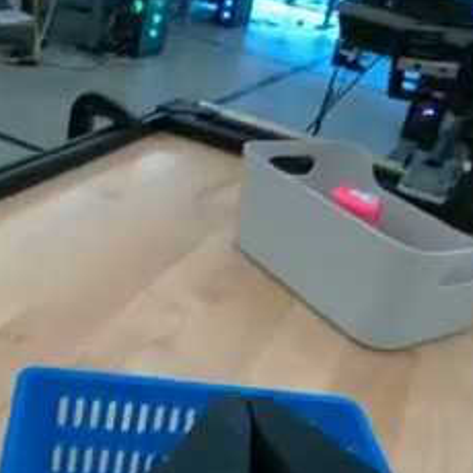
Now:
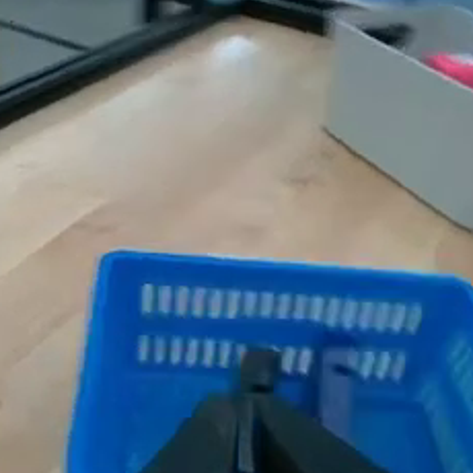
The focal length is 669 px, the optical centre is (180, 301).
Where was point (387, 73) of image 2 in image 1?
[290, 201]
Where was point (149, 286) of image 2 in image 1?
[64, 400]
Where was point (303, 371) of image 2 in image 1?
out of view
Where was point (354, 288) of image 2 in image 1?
hidden
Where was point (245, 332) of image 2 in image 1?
[153, 444]
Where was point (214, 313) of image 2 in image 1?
[125, 426]
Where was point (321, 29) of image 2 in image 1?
[238, 150]
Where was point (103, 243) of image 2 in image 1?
[22, 353]
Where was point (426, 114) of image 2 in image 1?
[323, 240]
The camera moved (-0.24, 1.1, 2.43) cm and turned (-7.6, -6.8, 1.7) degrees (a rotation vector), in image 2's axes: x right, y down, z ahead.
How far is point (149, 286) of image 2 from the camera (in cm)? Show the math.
In image 1: (64, 400)
Lens distortion: small
Corrected for the turn = (64, 400) rotated by (7.6, 6.8, -1.7) degrees = (147, 312)
Parallax in y = 312 - 286 = 26 px
Pixels from centre = 312 - 301 = 11 px
Depth = (focal length * move down - pixels from centre * move ahead) / parallax = (669 * 1.1 - 11 * 2.43) / 26 = (735.9 - 26.73) / 26 = 709.17 / 26 = 27.3 cm
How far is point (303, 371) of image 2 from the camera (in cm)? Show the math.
In image 1: out of view, so can't triangulate
Depth by eye: about 29.4 cm
